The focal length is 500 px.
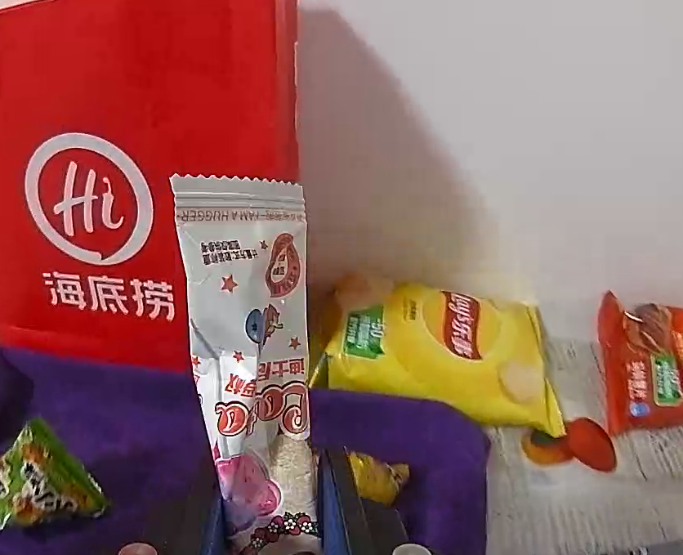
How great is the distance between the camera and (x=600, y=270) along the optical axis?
39.7cm

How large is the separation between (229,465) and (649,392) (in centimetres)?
36.5

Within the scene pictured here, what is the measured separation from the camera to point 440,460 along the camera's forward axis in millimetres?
282

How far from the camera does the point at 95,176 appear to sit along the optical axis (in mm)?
242

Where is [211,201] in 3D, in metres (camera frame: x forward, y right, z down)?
(0.092, -0.024, -0.015)

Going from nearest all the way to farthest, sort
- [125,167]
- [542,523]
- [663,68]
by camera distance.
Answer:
[125,167] → [542,523] → [663,68]

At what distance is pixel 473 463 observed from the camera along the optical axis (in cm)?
27.5

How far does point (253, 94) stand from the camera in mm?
212

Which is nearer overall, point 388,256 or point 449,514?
point 449,514

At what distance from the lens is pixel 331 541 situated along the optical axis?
0.295 ft

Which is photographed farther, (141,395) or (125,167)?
(141,395)

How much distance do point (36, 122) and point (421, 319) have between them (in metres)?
0.277

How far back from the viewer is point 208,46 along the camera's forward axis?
0.655 feet

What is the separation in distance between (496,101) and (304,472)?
30.2 centimetres

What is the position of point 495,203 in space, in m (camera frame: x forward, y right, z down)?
(0.369, 0.117, -0.057)

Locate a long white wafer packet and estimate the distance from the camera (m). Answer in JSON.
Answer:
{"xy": [257, 398], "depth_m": 0.096}

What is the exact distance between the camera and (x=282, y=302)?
97 mm

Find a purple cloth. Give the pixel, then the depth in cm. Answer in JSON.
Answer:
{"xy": [135, 431], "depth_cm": 29.9}

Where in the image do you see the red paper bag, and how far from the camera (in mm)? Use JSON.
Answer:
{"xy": [118, 104], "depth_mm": 218}

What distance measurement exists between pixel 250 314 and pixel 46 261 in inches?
9.73
